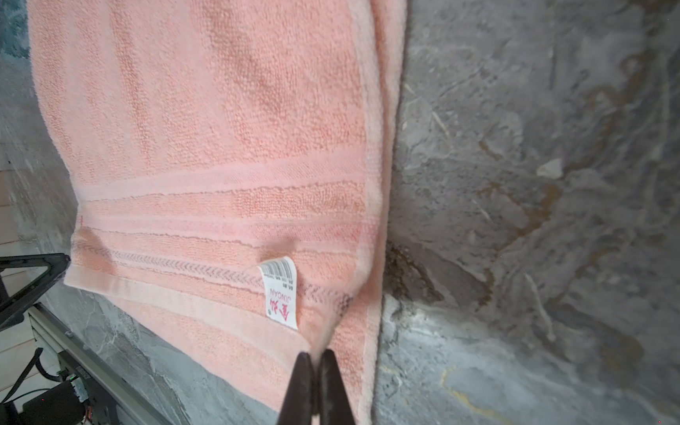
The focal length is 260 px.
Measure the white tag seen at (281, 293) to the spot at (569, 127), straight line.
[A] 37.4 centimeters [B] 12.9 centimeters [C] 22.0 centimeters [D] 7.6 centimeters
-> [B]
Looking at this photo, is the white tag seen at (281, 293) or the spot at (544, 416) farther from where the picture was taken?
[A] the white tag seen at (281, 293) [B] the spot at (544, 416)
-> [A]
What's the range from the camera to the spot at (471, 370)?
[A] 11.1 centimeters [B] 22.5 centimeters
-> [A]
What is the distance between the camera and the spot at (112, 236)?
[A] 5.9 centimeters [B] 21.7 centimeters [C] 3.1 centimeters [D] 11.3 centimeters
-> [B]
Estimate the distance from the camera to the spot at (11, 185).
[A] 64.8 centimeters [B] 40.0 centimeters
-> [B]
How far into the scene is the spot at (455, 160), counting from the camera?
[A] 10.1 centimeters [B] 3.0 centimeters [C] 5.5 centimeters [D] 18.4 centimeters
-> [A]
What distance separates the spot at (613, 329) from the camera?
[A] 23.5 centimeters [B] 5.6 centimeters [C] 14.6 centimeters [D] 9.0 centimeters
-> [D]
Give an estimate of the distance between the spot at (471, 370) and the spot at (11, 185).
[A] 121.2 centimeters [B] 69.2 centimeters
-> [B]
